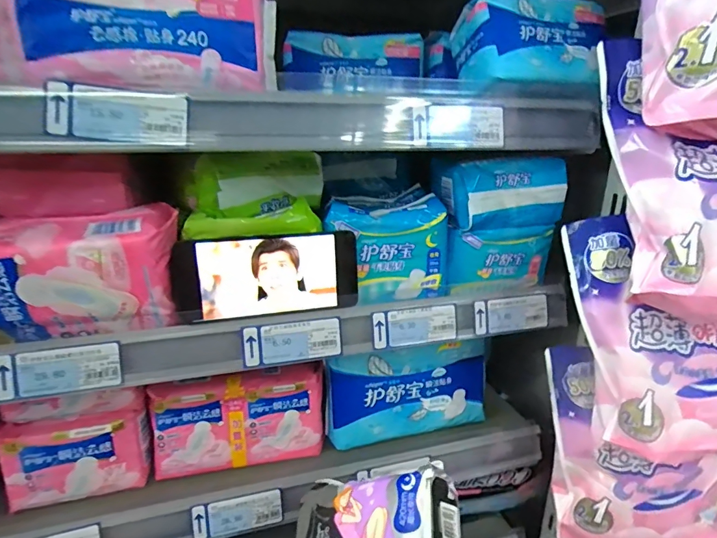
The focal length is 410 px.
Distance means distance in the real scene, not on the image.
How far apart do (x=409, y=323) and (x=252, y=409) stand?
211 millimetres

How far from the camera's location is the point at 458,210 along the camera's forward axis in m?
0.441

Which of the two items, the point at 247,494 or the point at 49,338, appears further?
the point at 247,494

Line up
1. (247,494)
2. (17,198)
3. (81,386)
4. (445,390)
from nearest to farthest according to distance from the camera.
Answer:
(81,386) < (17,198) < (247,494) < (445,390)

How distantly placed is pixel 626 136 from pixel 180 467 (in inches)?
22.26

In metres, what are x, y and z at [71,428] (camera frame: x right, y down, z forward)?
(-0.307, 0.171, 0.443)

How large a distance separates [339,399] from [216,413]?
14.3 centimetres

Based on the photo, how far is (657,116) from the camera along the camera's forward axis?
1.003 feet

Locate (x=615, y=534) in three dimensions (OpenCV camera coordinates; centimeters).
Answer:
(28.1, 29.1, 45.4)

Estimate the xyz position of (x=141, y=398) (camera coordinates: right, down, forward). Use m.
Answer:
(-0.243, 0.145, 0.464)

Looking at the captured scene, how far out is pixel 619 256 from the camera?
15.84 inches

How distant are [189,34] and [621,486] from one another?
1.939ft

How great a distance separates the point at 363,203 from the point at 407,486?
0.325 meters

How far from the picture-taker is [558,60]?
0.404 metres

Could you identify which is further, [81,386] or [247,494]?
[247,494]

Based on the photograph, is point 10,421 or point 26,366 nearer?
point 26,366

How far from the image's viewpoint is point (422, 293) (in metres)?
0.449

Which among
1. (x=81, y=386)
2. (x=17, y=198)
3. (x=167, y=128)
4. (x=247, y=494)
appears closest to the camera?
(x=167, y=128)

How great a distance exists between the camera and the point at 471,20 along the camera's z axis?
0.407m

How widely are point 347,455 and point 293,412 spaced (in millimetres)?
86

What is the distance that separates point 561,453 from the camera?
477 mm

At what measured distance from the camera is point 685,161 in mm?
330

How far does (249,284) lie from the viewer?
0.389 meters
